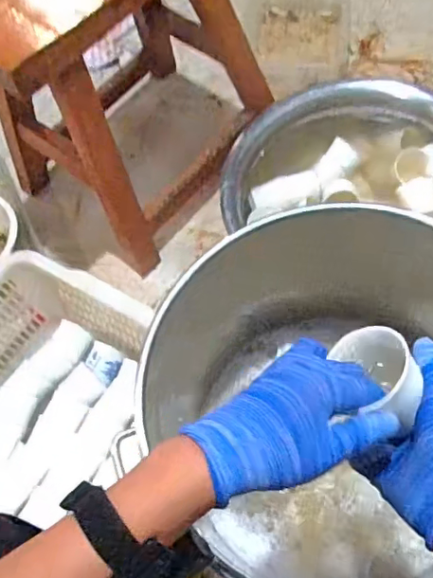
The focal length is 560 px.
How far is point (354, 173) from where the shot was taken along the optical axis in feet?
3.308

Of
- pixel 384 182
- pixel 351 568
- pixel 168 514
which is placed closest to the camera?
pixel 168 514

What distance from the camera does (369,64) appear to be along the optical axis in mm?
1286

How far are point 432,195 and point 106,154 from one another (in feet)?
1.793

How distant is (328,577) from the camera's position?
668mm

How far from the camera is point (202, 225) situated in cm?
113.4

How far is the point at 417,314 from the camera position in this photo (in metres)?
0.900

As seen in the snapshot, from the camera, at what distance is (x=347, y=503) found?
713 mm

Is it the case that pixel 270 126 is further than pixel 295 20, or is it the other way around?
pixel 295 20

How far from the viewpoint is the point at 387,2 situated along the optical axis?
138.5cm

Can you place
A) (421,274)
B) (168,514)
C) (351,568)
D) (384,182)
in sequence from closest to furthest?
(168,514) → (351,568) → (421,274) → (384,182)

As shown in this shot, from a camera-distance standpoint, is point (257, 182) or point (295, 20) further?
point (295, 20)

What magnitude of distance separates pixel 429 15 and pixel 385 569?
1.240 m

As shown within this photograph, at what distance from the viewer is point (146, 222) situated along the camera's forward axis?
1.058m

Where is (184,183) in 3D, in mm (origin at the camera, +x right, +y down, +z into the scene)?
(-57, -191, 1079)

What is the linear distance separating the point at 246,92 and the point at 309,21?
0.389 meters

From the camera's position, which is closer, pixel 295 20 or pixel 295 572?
pixel 295 572

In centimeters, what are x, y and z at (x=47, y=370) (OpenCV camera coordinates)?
(-28.3, 14.1, 96.8)

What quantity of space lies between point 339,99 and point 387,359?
0.737 metres

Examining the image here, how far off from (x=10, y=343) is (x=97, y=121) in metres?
0.402

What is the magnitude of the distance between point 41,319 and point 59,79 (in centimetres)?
40.3

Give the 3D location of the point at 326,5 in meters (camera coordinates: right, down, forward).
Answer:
(0.261, -0.657, 1.385)

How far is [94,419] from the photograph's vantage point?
0.909 m
